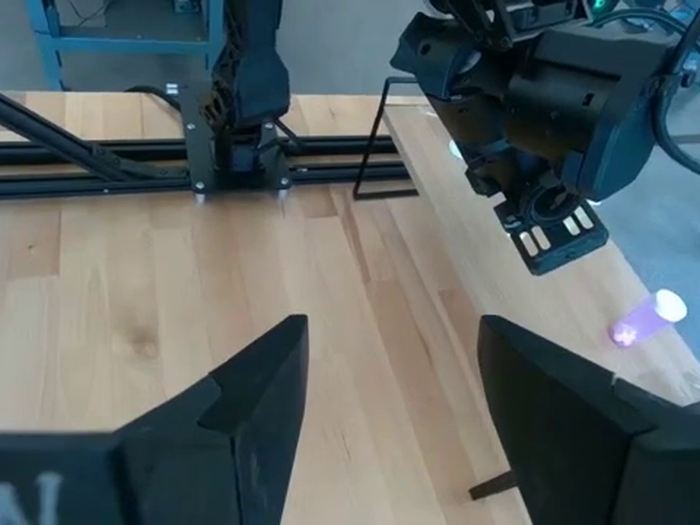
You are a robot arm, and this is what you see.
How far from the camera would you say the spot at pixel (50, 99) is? Estimated at 0.62 m.
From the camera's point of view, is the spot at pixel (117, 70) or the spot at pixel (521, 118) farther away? The spot at pixel (117, 70) is further away.
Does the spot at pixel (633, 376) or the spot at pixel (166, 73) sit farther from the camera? the spot at pixel (166, 73)
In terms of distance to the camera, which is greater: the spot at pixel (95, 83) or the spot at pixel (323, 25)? That would be the spot at pixel (323, 25).
